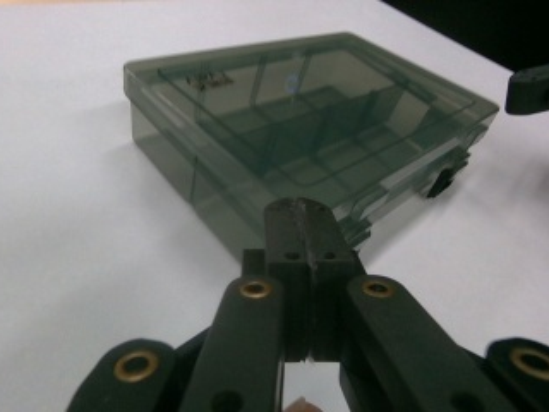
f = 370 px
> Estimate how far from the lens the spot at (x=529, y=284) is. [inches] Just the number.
9.0
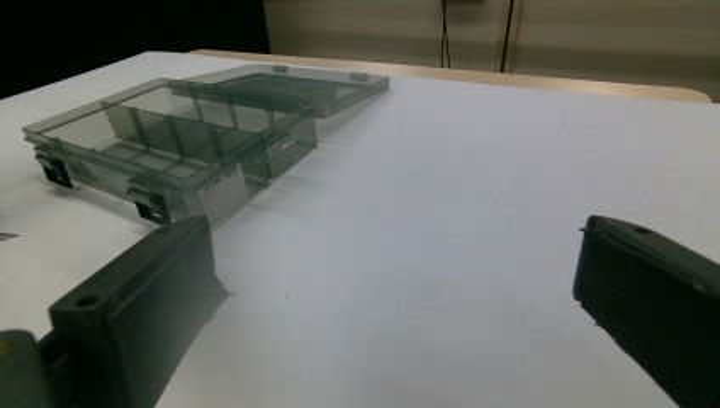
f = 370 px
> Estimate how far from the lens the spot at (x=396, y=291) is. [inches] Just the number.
7.3
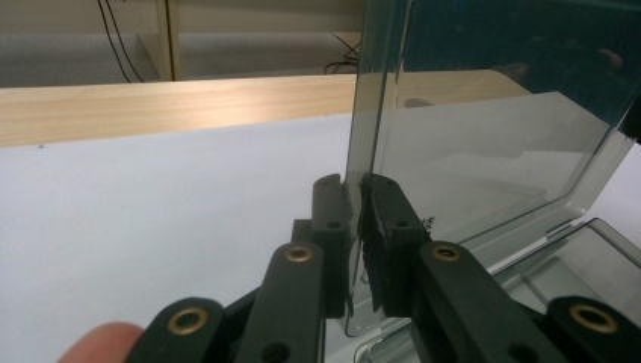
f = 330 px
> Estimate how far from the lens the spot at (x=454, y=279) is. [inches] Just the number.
2.4
